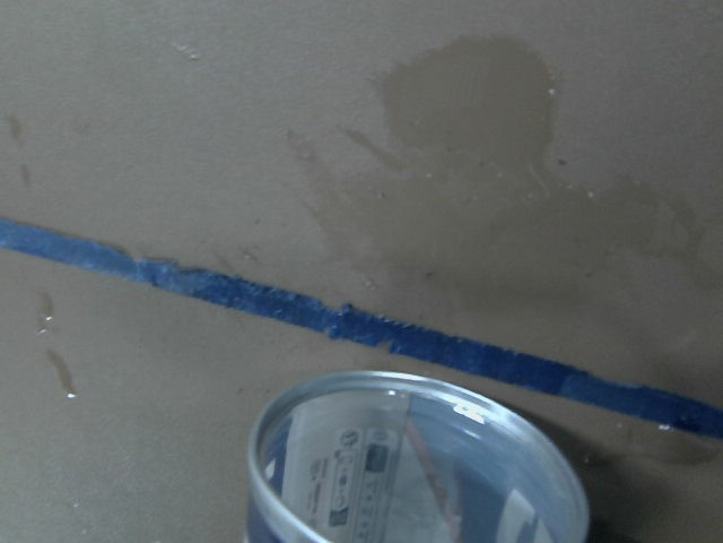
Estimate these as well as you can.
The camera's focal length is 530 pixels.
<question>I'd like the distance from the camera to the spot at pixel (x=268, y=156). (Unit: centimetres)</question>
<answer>14.9 centimetres</answer>
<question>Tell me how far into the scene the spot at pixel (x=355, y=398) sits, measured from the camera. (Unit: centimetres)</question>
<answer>15.1 centimetres</answer>
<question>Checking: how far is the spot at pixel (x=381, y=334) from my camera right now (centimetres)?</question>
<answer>15.5 centimetres</answer>
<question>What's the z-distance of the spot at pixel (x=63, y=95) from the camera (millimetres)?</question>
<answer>156 millimetres</answer>
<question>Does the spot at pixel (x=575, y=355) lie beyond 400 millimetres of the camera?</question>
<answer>nope</answer>
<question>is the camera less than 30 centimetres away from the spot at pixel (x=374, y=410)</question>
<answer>yep</answer>
